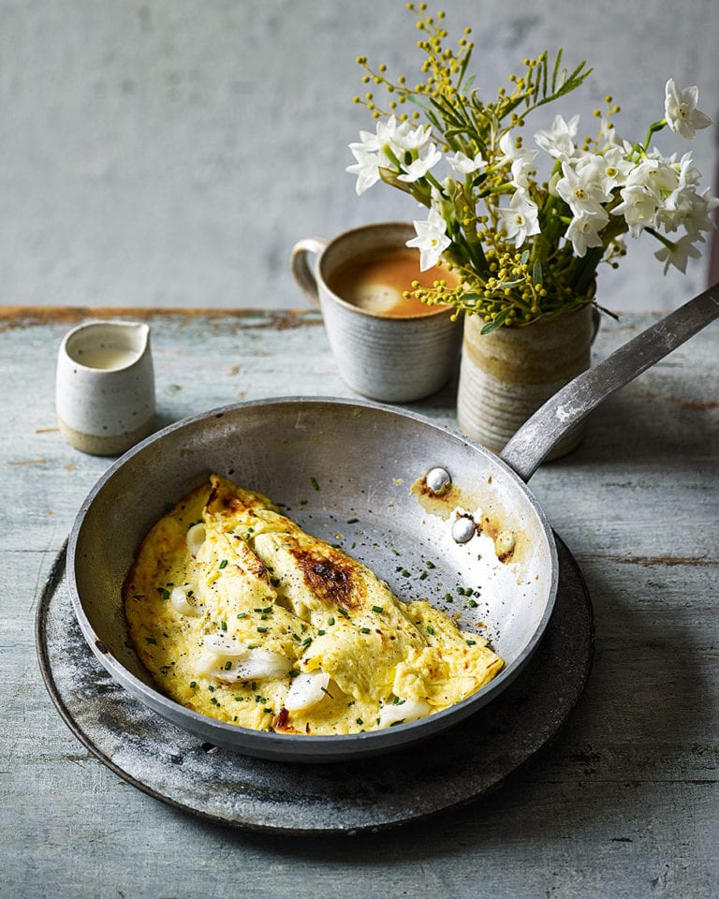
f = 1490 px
The depth of the ceramic mug at pixel (376, 334) minus the depth of the round metal tray at pixel (335, 782) comes out to 20.0 cm.
In the real scene, the ceramic mug at pixel (376, 334) and the rim of frying pan at pixel (303, 741) are separated by 31.4 cm, point to point.
Along the camera's viewing axis, the cream jug at pixel (105, 387) is 87.8 cm out.
Measured in 3D, the distance from the round metal tray at pixel (335, 782) to the omelette at pixel (286, 624) is 9.7 cm.
The photo places the ceramic vase at pixel (520, 374) at a depth of 87.2 cm.
Of the pair the rim of frying pan at pixel (303, 741) and the omelette at pixel (286, 624), the one farther out is the omelette.
The ceramic vase at pixel (520, 374) lies at a distance from the cream jug at pixel (105, 387) of about 24.4 cm.
Measured point to point, the surface at (418, 580) and the surface at (681, 658) are 14.8 cm apart.
